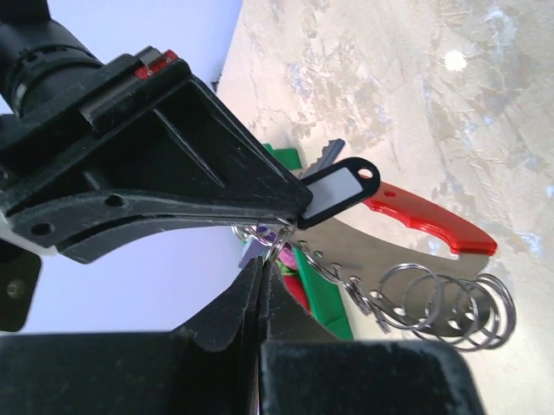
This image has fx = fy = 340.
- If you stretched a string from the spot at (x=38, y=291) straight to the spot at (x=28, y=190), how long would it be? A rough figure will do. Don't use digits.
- twenty-four inches
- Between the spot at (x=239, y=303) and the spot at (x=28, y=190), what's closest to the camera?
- the spot at (x=239, y=303)
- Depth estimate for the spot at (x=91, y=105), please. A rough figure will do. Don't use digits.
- six inches
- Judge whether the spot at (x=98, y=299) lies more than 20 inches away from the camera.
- yes
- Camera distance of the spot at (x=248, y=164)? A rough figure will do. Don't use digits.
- six inches
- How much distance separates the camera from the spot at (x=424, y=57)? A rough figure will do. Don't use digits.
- thirteen inches
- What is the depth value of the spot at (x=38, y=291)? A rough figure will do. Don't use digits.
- twenty-four inches
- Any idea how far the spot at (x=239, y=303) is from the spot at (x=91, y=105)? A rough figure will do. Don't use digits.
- four inches
